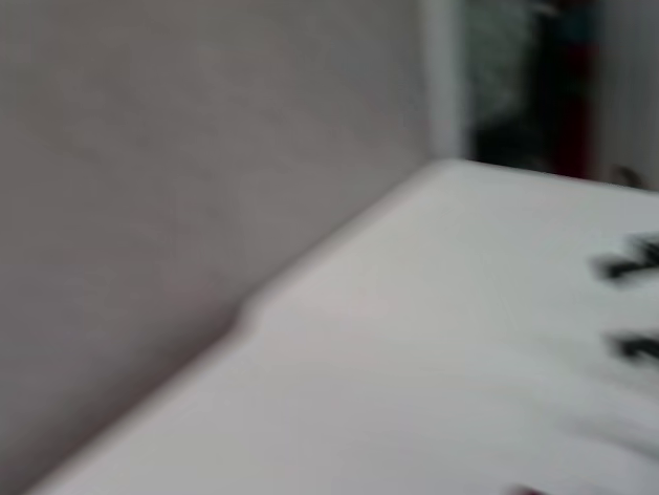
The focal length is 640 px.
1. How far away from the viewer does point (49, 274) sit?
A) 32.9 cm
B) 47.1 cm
B
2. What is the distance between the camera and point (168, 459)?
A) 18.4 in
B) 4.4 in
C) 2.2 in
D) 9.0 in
A
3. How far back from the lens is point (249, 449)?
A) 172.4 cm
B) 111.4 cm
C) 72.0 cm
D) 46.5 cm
D
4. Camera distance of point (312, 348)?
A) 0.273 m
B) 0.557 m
B
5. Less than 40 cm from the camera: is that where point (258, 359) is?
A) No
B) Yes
A
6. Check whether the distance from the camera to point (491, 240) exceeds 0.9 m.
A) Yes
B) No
B
